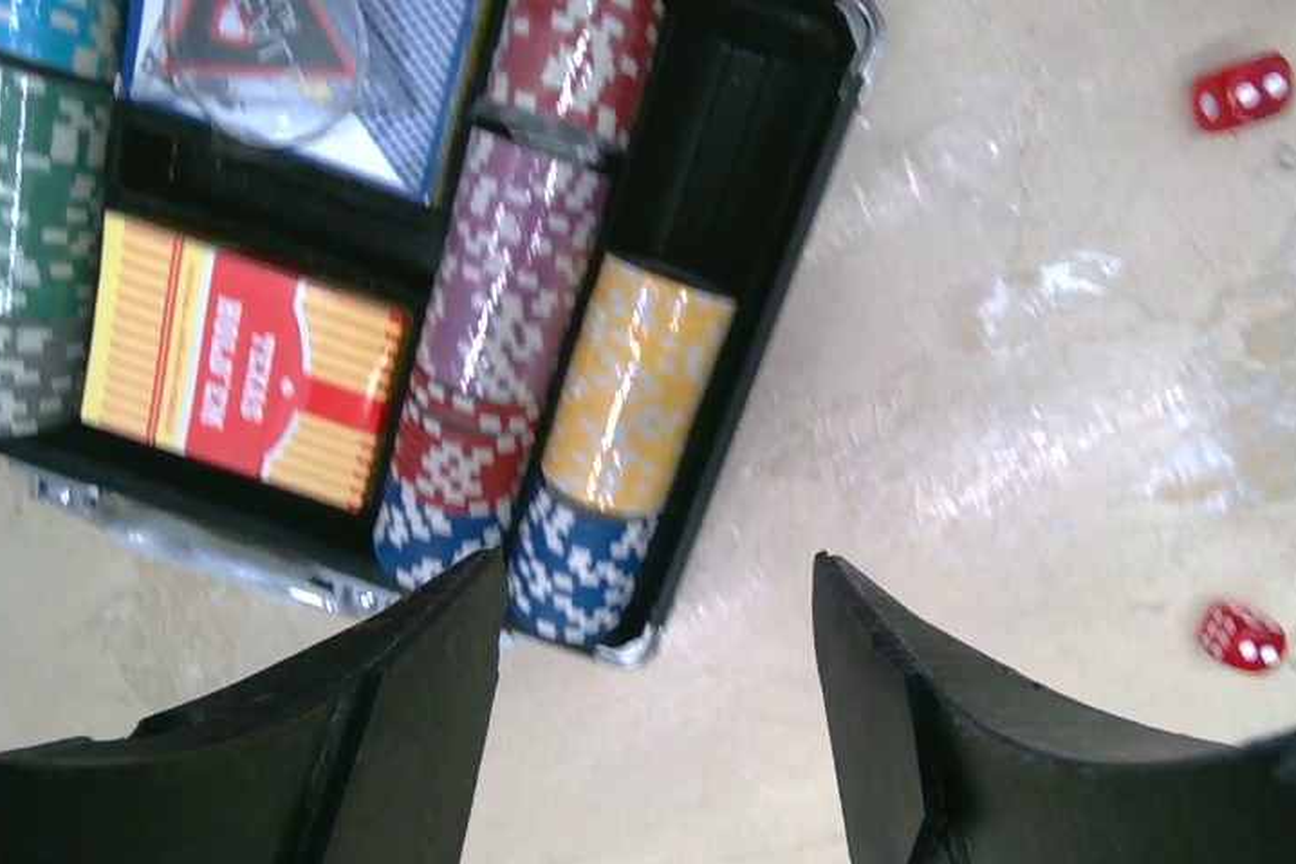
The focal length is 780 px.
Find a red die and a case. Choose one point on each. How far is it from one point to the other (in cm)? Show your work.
Red die: at (1242, 91), depth: about 20.9 cm
Case: at (764, 62), depth: about 21.9 cm
Offset across the image: about 13.0 cm
Depth offset = 21.9 - 20.9 = 1.0 cm
Straight-line distance = sqrt(offset across the image^2 + depth offset^2) = sqrt(13.0^2 + 1.0^2) = 13.0 cm
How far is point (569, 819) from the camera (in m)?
0.31
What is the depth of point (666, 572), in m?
0.24
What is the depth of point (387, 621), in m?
0.10
